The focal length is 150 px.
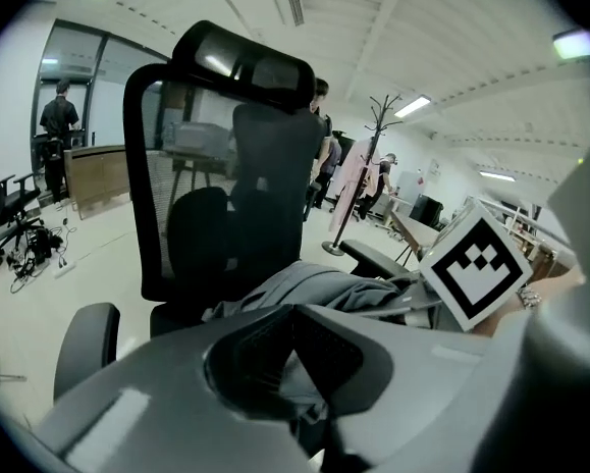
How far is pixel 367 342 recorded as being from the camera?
0.189ft

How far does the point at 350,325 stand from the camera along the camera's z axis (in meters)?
0.073

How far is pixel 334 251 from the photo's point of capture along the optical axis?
7.424 ft

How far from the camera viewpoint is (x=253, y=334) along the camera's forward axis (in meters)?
0.068

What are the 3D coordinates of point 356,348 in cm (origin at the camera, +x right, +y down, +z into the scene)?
(2.7, 4.9, 5.7)

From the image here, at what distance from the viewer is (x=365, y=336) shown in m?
0.061

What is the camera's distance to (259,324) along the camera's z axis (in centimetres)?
7.4

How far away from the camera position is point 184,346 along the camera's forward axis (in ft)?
0.152

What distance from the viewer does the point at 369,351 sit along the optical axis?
0.171 feet

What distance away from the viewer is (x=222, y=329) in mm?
62
